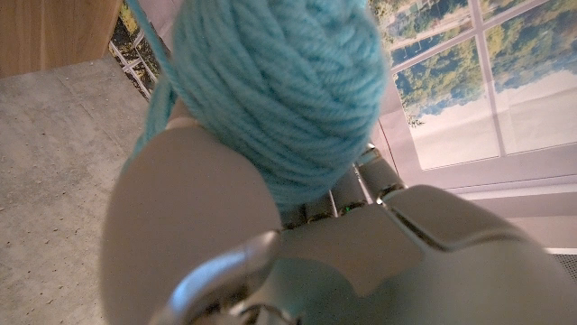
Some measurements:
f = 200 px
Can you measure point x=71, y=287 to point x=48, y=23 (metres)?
0.625 m
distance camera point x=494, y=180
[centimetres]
36.6 cm
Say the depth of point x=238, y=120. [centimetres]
7.1 cm
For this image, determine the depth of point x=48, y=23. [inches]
18.9 in
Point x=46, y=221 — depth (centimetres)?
54.5 cm
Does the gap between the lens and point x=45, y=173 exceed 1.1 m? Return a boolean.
False
